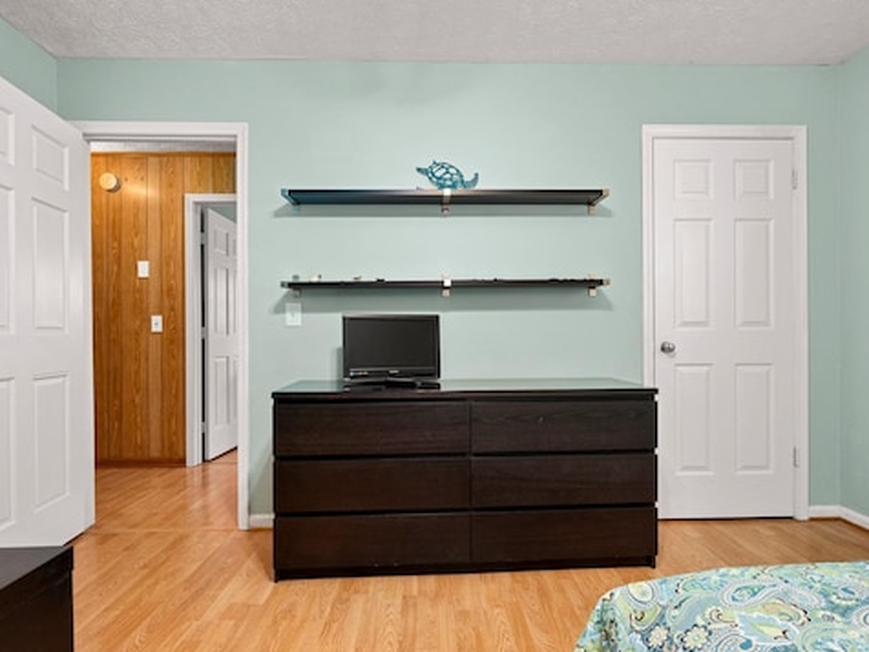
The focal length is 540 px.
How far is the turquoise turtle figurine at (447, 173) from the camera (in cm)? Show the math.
Opposite edges: (417, 166), (476, 186)
Physical span ≈ 32.6 cm
Apparent span = √((476 - 417)² + (186 - 166)²) = 62 px
Distance = focal length · physical span / apparent span = 540 · 32.6 / 62 = 283.9 cm
